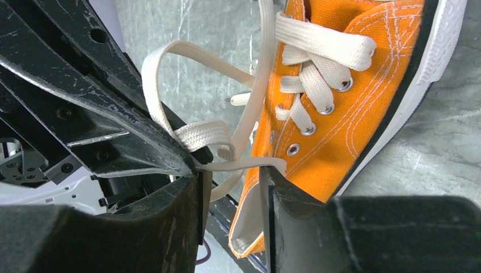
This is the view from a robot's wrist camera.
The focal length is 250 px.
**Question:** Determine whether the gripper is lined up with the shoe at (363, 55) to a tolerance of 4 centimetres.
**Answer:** No.

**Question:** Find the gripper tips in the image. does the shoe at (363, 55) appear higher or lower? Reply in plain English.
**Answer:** The shoe at (363, 55) is higher in the image.

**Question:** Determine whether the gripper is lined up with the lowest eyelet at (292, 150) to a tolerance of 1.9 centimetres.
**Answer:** No.

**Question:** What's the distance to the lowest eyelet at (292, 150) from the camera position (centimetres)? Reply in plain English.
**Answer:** 14.8 centimetres, roughly.

